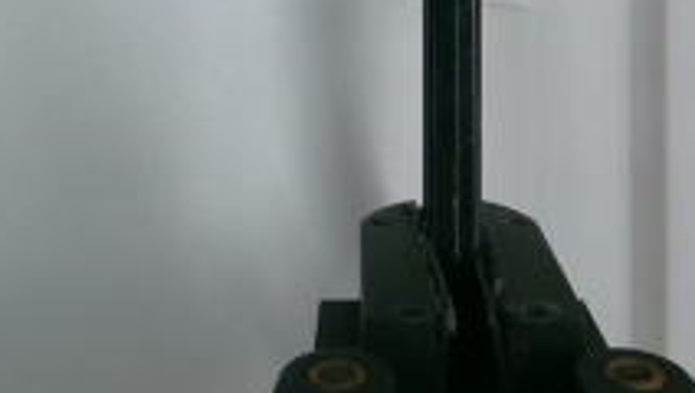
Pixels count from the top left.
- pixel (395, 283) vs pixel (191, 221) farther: Pixel (191, 221)
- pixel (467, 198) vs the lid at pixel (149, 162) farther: The lid at pixel (149, 162)
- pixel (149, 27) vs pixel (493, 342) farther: Pixel (149, 27)
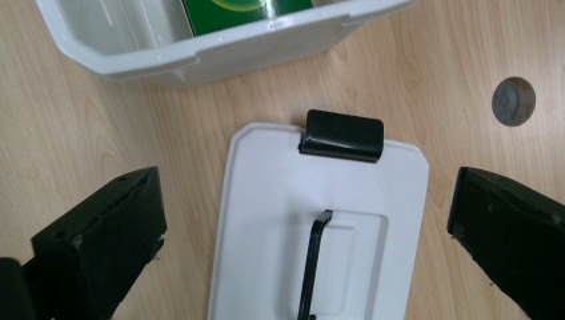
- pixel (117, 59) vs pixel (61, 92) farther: Pixel (61, 92)
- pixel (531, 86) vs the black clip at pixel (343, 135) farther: Pixel (531, 86)
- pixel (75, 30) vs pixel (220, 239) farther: Pixel (220, 239)
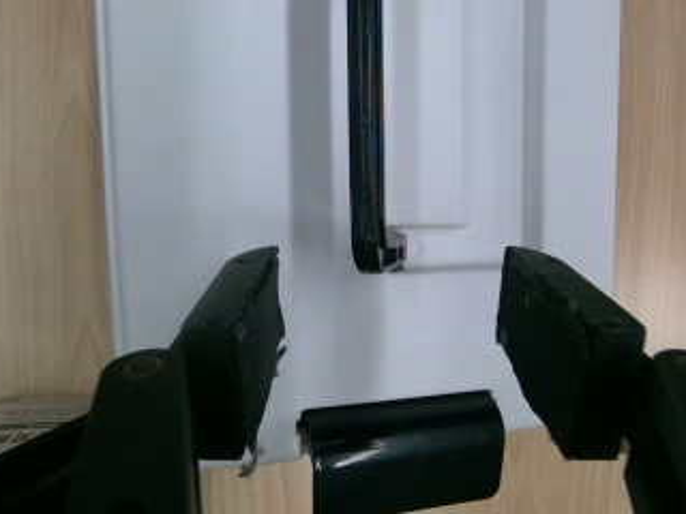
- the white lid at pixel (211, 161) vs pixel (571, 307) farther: The white lid at pixel (211, 161)
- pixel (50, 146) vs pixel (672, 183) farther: Pixel (672, 183)
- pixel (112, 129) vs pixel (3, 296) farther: Pixel (3, 296)
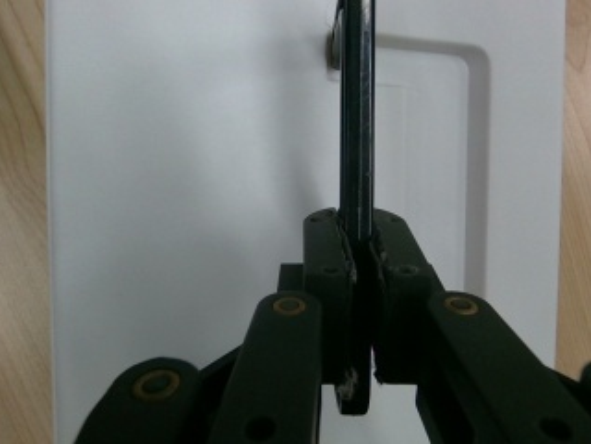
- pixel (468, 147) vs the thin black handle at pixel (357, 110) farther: Pixel (468, 147)
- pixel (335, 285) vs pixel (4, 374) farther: Pixel (4, 374)
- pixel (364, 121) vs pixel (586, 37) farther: Pixel (586, 37)
